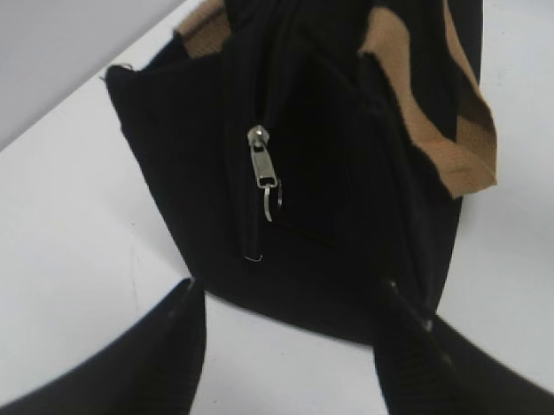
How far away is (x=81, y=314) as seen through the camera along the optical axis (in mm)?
301

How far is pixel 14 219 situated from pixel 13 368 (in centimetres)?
12.1

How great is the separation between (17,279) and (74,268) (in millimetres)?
46

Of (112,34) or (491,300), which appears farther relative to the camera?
(112,34)

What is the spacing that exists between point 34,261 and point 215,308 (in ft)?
0.495

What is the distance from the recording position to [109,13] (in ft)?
1.602

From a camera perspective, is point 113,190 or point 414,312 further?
point 113,190

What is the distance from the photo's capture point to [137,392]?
7.2 cm

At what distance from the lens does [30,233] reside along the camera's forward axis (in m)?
0.345

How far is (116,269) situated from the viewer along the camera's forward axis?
1.031 ft

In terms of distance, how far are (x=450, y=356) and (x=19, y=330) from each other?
31.2 centimetres

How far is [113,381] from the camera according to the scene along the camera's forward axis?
0.237 ft

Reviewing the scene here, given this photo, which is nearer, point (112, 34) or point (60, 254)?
point (60, 254)

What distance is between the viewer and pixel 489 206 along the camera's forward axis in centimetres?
27.7

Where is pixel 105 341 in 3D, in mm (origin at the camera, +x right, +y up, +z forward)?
(-112, -87, 291)

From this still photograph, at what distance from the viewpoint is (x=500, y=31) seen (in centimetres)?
35.8

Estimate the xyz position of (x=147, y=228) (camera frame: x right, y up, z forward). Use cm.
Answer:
(-9.8, -1.6, 33.1)
